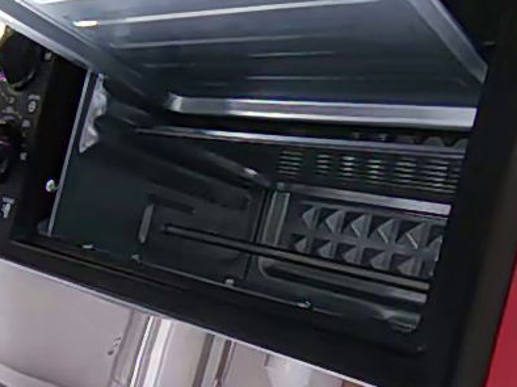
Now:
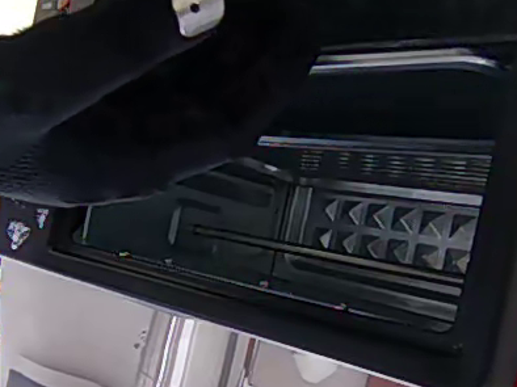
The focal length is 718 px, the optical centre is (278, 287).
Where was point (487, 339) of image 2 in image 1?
[452, 341]
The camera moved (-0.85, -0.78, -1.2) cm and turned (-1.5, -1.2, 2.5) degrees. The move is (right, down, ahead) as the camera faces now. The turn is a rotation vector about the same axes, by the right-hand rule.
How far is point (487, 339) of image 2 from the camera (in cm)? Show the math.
In image 1: (452, 341)
Lens distortion: small
Without the rotation = (452, 341) rotated by (1.5, 1.2, -2.5) degrees = (470, 314)
Parallax in y = 314 − 339 = -25 px
Pixels from centre = 314 − 287 = 27 px
Depth = (focal length × move down − pixels from centre × move ahead) / parallax = (718 × (-0.78) − 27 × (-1.2)) / (-25) = (-560.04 − (-32.4)) / (-25) = -527.64 / (-25) = 21.1 cm
